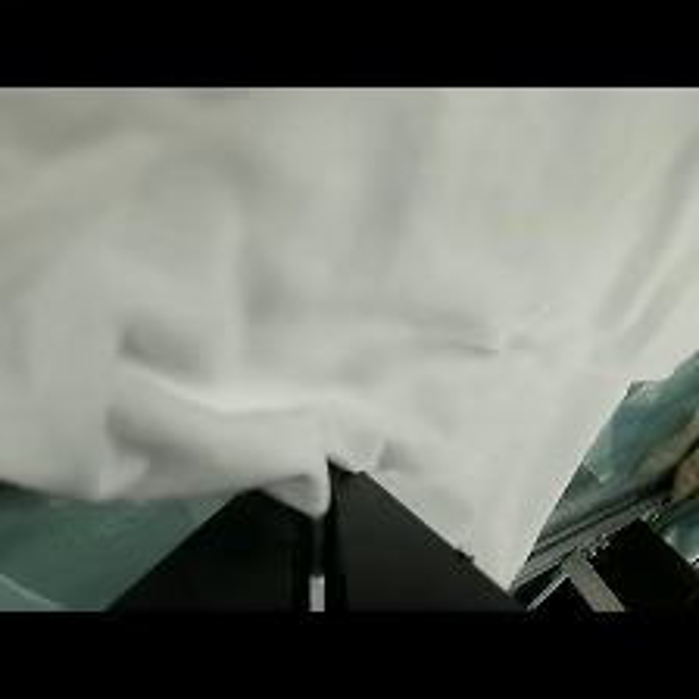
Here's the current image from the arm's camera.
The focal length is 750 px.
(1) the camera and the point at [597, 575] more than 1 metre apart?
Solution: no
